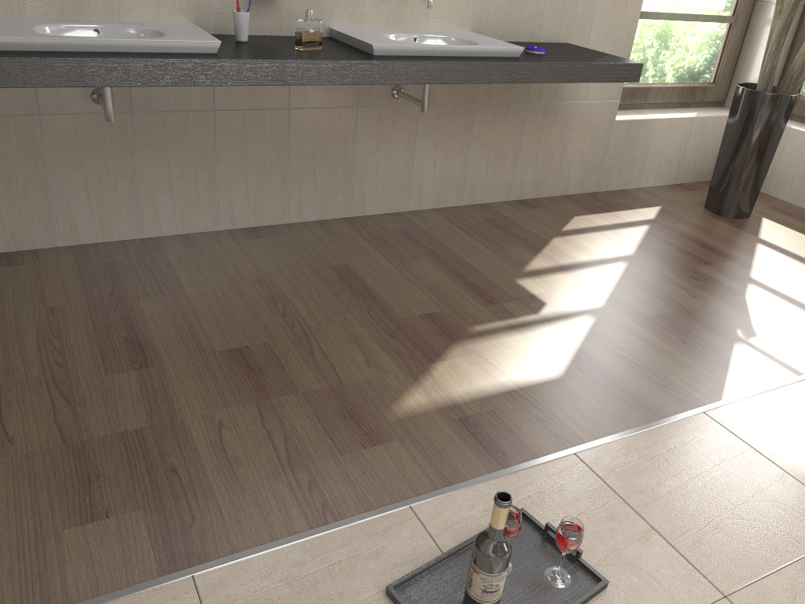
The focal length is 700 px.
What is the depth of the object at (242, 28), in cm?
245.4
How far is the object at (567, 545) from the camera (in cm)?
143.6
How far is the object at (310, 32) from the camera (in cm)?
243.5
